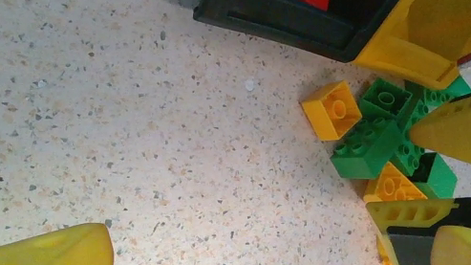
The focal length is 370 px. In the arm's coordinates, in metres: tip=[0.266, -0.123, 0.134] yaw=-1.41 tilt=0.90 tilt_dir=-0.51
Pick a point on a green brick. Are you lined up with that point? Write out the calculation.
Green brick: at (371, 144)
Spot straight below the gripper: (123, 209)
Error right in the picture ≈ 0.159 m
Error up in the picture ≈ 0.040 m
Picture right, in the arm's axes = (cos(yaw), sin(yaw)) = (cos(-1.41), sin(-1.41)) = (0.160, -0.987)
Picture up, in the arm's axes = (-sin(yaw), cos(yaw)) = (0.987, 0.160)
Move = error right × picture right + error up × picture up = 0.159 × (0.160, -0.987) + 0.040 × (0.987, 0.160) = (0.065, -0.151) m
Target = tip + move = (0.266, -0.123) + (0.065, -0.151) = (0.331, -0.274) m
Length of the move = √(0.065² + (-0.151)²) = 0.164 m
Lined up (within 0.02 m)? 0.164 ≥ 0.02, so no
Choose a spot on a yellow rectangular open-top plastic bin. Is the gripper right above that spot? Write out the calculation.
Yellow rectangular open-top plastic bin: at (436, 23)
Spot straight below the gripper: (123, 209)
Error right in the picture ≈ 0.253 m
Error up in the picture ≈ 0.155 m
Picture right, in the arm's axes = (cos(yaw), sin(yaw)) = (cos(-1.41), sin(-1.41)) = (0.160, -0.987)
Picture up, in the arm's axes = (-sin(yaw), cos(yaw)) = (0.987, 0.160)
Move = error right × picture right + error up × picture up = 0.253 × (0.160, -0.987) + 0.155 × (0.987, 0.160) = (0.193, -0.225) m
Target = tip + move = (0.266, -0.123) + (0.193, -0.225) = (0.459, -0.348) m
Length of the move = √(0.193² + (-0.225)²) = 0.296 m
Lined up (within 0.02 m)? 0.296 ≥ 0.02, so no
